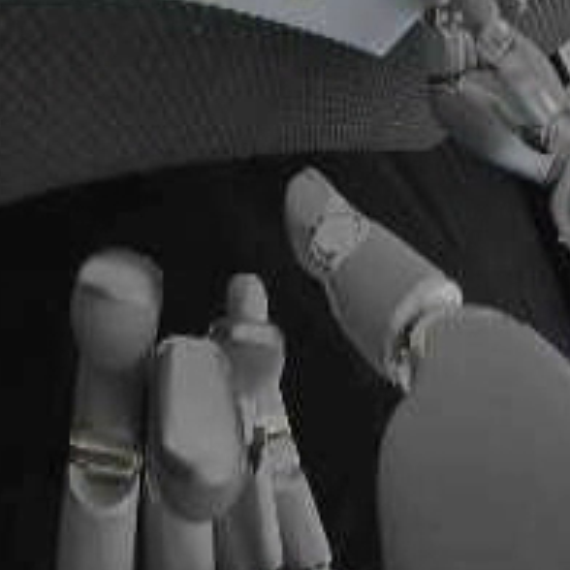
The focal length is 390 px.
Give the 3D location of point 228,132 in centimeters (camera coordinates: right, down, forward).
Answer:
(-5.0, -10.7, 33.7)

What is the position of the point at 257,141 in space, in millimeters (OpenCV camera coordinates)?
(-28, -113, 379)

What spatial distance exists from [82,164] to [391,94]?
34.1 cm

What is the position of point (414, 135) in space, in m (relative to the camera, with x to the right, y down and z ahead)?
(0.216, -0.211, 0.635)

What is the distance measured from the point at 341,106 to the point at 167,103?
21.3 cm

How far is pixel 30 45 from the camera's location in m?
0.155

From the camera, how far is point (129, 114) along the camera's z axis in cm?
24.2

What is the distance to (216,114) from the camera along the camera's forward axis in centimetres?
30.2

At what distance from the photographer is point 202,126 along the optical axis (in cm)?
30.3

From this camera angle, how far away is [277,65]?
0.287 m

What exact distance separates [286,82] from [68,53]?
18.3 cm

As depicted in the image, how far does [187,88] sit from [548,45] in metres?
0.570

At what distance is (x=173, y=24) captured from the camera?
200 mm

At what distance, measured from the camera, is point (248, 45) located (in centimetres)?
24.9

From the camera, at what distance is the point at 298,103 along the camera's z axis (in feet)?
1.166

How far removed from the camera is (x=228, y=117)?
31.5 cm

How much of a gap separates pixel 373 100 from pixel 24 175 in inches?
14.08
